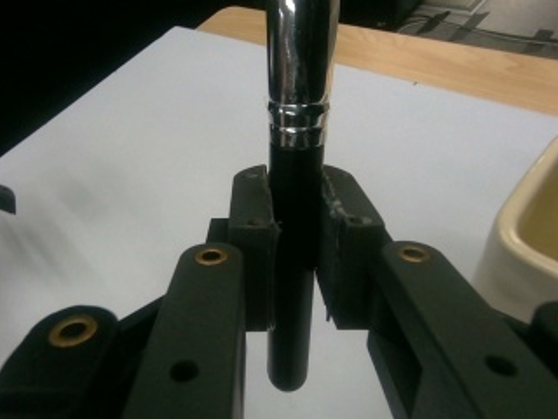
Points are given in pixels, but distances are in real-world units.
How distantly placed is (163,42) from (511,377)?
24.22 inches

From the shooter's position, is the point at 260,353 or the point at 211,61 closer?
the point at 260,353

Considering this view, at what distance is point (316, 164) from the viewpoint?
0.095m

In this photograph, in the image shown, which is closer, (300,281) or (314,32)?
(314,32)

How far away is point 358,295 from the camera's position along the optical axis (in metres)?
0.085

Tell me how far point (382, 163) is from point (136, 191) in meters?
0.240

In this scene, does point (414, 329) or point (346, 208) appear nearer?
point (414, 329)

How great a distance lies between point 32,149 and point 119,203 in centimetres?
20.0

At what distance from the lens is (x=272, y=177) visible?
0.097m

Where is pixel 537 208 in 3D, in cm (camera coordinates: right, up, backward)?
(13.6, 0.0, -20.4)

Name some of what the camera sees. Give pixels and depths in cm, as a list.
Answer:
- slim brush (295, 175): 9.4 cm

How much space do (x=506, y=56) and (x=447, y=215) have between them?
0.753 ft

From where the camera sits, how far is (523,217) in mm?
156

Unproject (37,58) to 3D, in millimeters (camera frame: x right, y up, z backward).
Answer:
(-435, 272, -660)

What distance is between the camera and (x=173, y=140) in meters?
0.415

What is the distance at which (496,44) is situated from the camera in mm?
1428

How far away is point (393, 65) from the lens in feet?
1.422

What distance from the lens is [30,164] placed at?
17.91 inches
